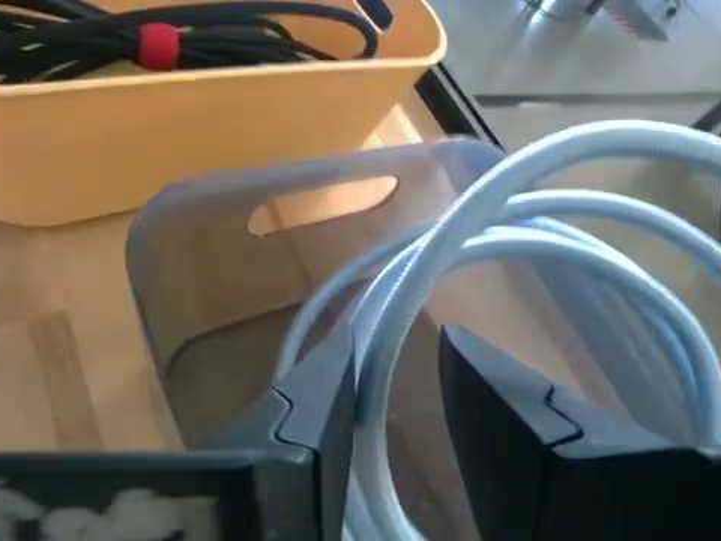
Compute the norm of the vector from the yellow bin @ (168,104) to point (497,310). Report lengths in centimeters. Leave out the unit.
17.6
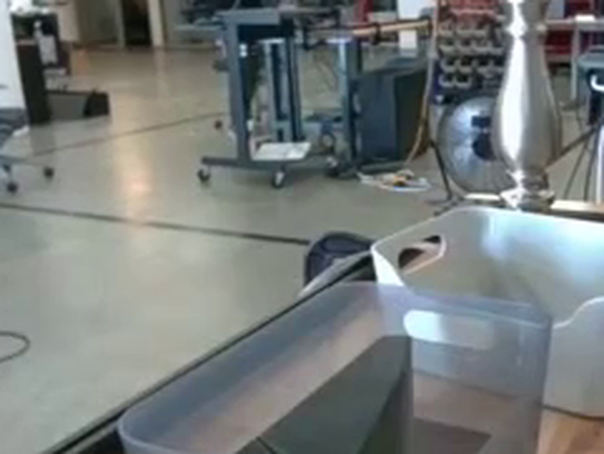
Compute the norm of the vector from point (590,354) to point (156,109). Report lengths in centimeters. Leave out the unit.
537.7
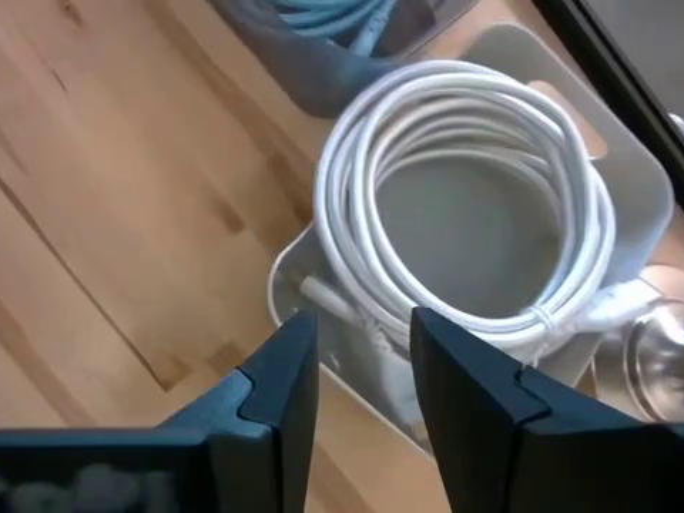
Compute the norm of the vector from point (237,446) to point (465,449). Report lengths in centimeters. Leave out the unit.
5.2
